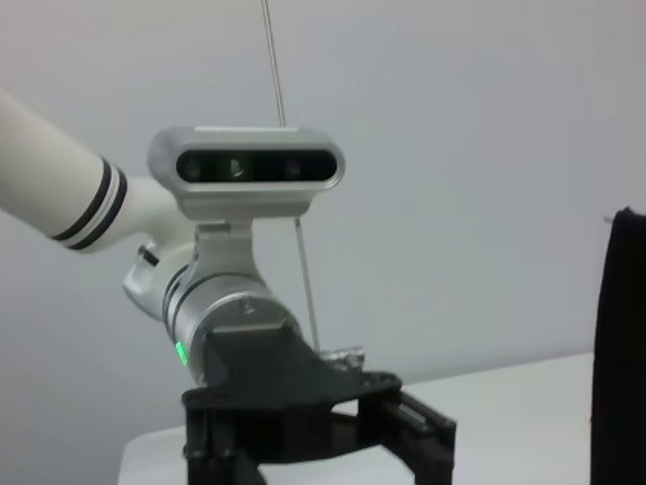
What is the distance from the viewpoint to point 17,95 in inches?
33.23

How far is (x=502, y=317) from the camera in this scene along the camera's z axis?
91.5cm

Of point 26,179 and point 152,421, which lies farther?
point 152,421

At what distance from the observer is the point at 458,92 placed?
88.7cm

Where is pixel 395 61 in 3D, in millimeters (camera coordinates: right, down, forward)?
(68, -169, 877)

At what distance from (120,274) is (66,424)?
0.153 m

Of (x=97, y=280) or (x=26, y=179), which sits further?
(x=97, y=280)

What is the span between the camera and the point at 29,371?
0.871 m

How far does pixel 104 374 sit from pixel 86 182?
1.212 feet

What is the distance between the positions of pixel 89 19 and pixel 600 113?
48.5cm

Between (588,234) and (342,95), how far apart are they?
0.917ft

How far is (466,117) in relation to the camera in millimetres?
890

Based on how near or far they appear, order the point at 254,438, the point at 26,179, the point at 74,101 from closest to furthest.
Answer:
the point at 254,438 < the point at 26,179 < the point at 74,101

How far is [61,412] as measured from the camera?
0.877m

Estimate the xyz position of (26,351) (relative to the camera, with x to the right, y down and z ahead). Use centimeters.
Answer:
(-27.6, 10.2, 86.9)

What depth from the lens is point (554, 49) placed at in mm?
892

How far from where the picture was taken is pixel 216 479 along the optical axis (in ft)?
1.293

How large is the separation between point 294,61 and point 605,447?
1.949 ft

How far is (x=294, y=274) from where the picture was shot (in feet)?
2.912

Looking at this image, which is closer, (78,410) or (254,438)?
(254,438)

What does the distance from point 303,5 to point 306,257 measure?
0.762 ft

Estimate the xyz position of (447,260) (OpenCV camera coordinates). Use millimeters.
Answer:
(122, 18, 903)

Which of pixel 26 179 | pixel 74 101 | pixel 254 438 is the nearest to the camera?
pixel 254 438
